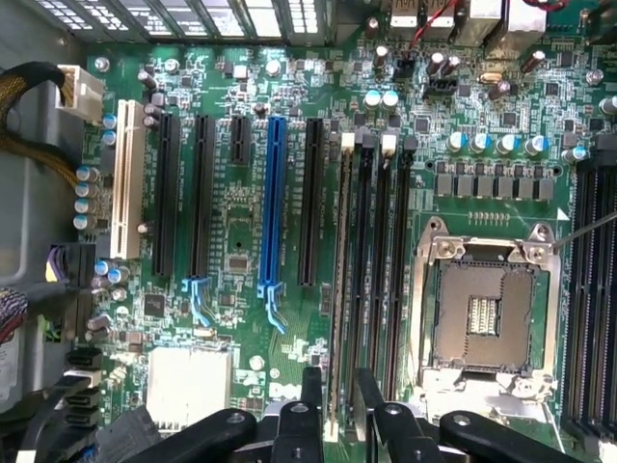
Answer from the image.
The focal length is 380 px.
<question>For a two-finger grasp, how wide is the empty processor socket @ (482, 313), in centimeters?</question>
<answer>Close to 4.9 centimeters.</answer>
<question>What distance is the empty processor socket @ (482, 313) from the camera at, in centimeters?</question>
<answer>Depth: 20.3 centimeters.</answer>
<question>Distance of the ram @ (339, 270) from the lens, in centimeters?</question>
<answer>Maybe 20.8 centimeters.</answer>
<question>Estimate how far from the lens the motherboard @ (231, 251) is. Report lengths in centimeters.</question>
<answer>It's 21.5 centimeters away.</answer>
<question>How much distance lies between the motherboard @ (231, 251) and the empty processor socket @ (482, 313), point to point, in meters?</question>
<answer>Around 0.142 meters, point to point.</answer>
